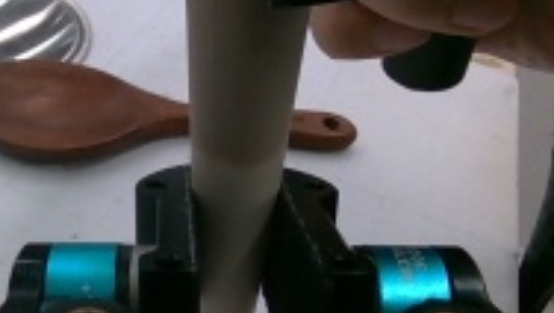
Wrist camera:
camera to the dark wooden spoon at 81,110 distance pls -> around 32.2 cm
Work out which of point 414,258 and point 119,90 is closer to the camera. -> point 414,258
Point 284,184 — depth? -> around 10.6 cm
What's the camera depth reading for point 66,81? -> around 33.4 cm
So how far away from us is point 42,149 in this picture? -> around 29.3 cm
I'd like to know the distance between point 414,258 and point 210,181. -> around 3.0 cm
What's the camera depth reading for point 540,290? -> around 33.7 cm
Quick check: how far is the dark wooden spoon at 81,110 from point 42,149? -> around 3.7 cm
